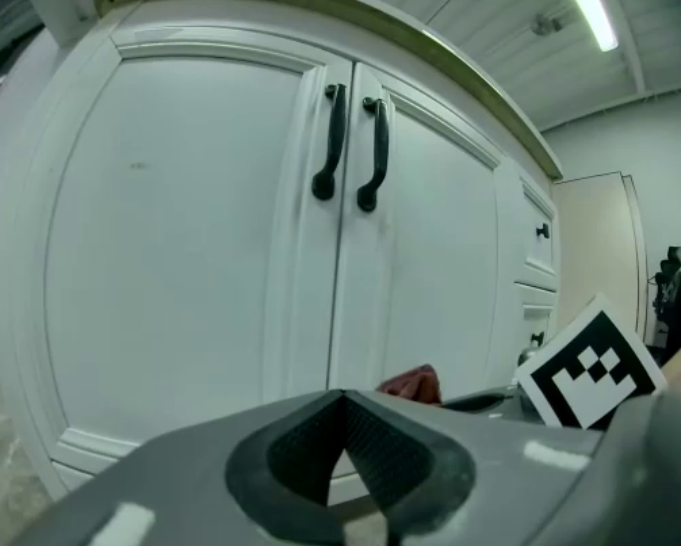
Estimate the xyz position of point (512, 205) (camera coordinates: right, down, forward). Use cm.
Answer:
(28.1, -11.6, 27.3)

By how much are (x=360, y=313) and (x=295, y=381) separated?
0.243ft

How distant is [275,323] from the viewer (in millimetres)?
139

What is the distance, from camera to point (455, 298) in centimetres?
21.1

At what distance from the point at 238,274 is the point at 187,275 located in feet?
0.117

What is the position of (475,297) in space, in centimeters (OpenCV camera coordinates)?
(16.9, 2.8, 22.7)

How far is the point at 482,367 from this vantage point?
234 mm

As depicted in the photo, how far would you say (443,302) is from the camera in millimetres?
204

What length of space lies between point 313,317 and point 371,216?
0.316 ft

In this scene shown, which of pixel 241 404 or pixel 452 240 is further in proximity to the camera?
pixel 452 240

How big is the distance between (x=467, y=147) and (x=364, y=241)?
0.229 meters

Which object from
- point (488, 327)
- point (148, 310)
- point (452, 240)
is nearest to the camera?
point (148, 310)

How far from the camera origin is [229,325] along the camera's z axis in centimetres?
12.7

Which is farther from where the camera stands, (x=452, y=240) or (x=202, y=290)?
(x=452, y=240)

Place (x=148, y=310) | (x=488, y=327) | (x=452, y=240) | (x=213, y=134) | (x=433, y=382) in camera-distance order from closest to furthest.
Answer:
(x=148, y=310), (x=213, y=134), (x=433, y=382), (x=452, y=240), (x=488, y=327)

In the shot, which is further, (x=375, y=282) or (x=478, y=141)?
(x=478, y=141)

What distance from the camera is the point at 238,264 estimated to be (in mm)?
132

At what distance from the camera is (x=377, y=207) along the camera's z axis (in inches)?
6.76

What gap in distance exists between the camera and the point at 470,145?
23.8 centimetres

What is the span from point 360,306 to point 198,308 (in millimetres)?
121

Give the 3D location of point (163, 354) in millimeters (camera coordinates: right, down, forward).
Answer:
(-122, 54, 107)

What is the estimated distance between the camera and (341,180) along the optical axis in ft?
0.532

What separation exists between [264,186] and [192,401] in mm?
168
